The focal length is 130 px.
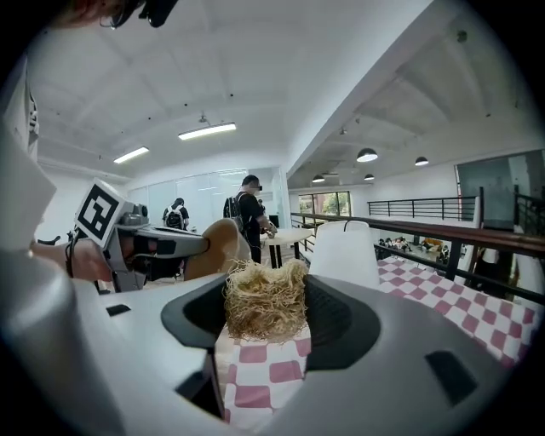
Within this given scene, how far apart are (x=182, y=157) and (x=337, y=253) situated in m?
4.465

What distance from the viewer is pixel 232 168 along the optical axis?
3451 millimetres

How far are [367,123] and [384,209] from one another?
4.764 m

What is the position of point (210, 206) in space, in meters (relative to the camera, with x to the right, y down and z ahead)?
(-1.665, -0.211, 3.482)

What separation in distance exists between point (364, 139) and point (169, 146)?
6.755 meters

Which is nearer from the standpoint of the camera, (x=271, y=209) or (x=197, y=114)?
(x=197, y=114)

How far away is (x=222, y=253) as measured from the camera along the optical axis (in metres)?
0.191

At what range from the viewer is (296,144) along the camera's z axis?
8.063 feet

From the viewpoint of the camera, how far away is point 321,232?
0.342 m

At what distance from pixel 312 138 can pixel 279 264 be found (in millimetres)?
2216

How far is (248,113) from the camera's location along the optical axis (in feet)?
8.812

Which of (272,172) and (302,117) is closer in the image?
(302,117)

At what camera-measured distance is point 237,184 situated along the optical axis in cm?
352.7

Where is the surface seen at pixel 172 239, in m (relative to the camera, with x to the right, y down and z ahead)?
(-0.128, 0.034, 0.145)

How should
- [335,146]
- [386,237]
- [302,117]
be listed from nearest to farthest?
[302,117]
[335,146]
[386,237]

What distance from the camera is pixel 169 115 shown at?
2.155 metres

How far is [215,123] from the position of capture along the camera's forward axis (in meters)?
2.798
